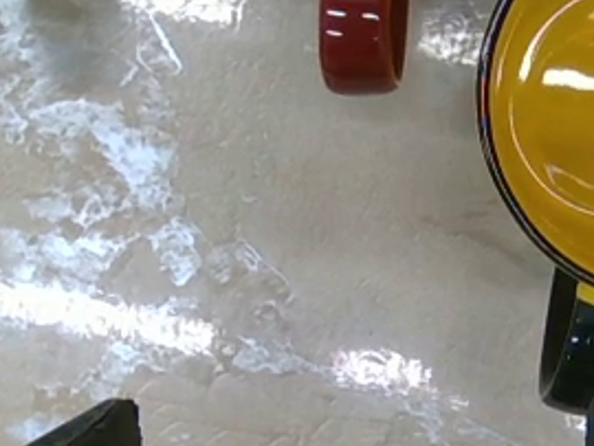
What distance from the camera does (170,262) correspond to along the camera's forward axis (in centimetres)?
28.8

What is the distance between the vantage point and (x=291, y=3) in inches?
10.69

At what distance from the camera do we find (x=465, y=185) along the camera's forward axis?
26.7cm

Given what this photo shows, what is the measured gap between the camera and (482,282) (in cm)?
26.9

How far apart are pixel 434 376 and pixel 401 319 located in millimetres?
22

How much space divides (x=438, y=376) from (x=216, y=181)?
0.095 m

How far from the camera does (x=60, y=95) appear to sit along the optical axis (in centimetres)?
28.8

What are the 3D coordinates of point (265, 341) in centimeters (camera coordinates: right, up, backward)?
(-1.0, -3.9, -28.4)

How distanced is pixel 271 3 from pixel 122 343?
121 mm

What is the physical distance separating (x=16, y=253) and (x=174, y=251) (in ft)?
0.180

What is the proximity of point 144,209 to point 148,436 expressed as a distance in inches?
3.05

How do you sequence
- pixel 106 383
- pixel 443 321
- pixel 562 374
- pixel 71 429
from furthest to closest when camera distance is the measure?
pixel 106 383 > pixel 443 321 > pixel 562 374 > pixel 71 429

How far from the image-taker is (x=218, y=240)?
0.284 meters

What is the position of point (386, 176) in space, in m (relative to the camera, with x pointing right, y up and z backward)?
(0.028, 0.014, -0.271)

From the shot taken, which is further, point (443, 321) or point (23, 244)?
point (23, 244)

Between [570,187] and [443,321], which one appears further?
[443,321]

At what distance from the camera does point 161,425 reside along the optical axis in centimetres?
29.4

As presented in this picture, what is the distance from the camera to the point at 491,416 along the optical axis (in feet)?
0.896

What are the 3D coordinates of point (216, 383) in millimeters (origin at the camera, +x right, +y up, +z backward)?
(-27, -54, -289)

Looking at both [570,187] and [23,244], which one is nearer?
[570,187]

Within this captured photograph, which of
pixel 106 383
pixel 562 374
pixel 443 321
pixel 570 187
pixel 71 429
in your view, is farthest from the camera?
pixel 106 383

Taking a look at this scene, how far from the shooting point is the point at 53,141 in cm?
29.0

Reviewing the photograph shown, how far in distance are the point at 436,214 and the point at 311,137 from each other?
0.150 feet
